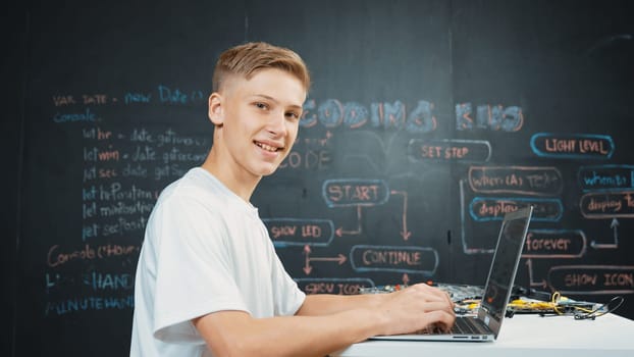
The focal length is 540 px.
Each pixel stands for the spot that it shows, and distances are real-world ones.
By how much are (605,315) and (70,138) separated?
2.95 metres

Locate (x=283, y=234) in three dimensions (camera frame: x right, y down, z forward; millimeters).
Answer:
(-200, 336, 3236)

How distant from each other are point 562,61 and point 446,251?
1.46m

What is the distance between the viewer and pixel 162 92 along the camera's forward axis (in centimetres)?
329

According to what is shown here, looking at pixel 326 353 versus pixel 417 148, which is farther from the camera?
pixel 417 148

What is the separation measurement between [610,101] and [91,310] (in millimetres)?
3470

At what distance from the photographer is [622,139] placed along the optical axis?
345cm

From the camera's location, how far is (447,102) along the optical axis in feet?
11.1

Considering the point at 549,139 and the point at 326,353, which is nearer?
the point at 326,353

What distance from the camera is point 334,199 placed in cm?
328

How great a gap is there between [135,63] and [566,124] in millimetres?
2745

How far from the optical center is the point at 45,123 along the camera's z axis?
127 inches

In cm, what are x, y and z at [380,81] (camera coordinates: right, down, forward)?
(40, -61, 338)

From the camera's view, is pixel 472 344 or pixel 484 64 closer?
pixel 472 344

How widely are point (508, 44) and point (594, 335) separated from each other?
2735 mm

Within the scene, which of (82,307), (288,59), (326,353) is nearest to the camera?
(326,353)

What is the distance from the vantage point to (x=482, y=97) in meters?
3.40

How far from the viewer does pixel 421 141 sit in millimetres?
3332

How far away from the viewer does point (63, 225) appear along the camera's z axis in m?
3.16

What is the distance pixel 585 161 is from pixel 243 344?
10.3 feet

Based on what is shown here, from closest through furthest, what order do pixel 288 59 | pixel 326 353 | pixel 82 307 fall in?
pixel 326 353 → pixel 288 59 → pixel 82 307

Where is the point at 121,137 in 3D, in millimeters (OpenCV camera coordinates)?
(-1177, -249, 3229)

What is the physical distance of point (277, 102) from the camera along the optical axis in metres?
1.22
